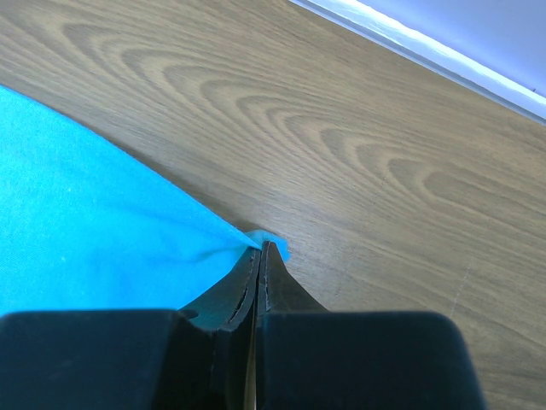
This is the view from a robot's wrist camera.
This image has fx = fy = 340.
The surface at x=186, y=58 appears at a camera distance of 17.3 centimeters.
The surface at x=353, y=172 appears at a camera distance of 18.4 centimeters.
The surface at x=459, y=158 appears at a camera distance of 19.4 centimeters.
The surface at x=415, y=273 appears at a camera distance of 18.8 centimeters.
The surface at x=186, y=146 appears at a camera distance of 17.2 centimeters.
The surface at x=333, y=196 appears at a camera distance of 18.2 centimeters.
